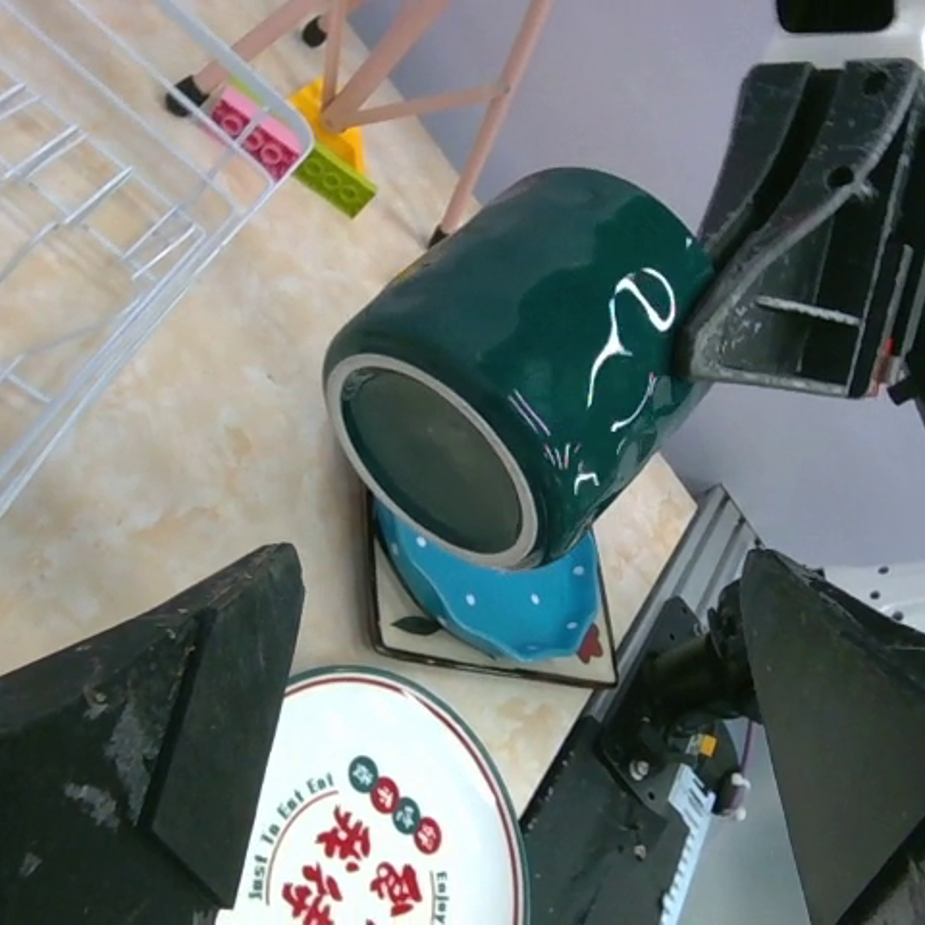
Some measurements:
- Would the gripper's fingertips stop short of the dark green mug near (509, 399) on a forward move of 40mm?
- yes
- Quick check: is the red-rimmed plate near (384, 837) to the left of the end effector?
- yes
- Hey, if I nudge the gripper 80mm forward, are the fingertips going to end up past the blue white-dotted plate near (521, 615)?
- no
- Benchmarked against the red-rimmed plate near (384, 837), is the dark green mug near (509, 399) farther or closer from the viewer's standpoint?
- closer
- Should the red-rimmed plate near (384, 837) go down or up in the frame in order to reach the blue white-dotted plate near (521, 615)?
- up
